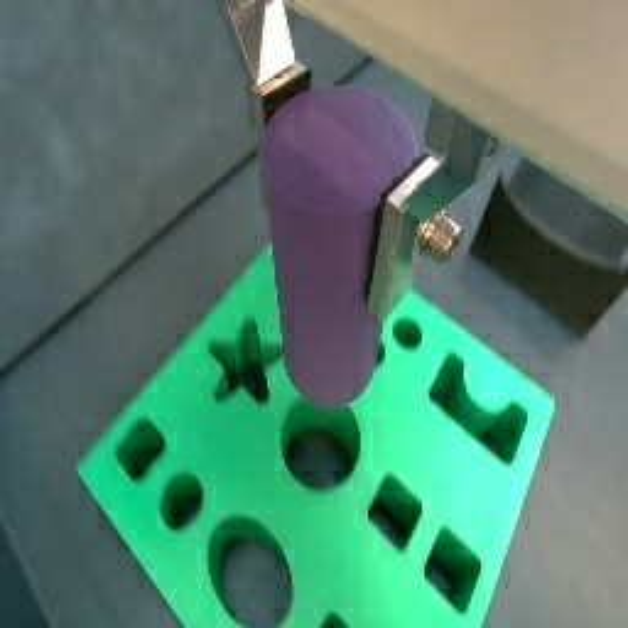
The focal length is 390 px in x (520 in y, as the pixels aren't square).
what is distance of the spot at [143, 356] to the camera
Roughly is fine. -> 33 cm
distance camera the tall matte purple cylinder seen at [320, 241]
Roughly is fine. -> 12 cm
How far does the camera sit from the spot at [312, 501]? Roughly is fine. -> 23 cm
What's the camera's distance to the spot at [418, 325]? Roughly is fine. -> 29 cm
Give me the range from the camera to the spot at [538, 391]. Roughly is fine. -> 27 cm
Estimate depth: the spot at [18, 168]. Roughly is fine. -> 31 cm
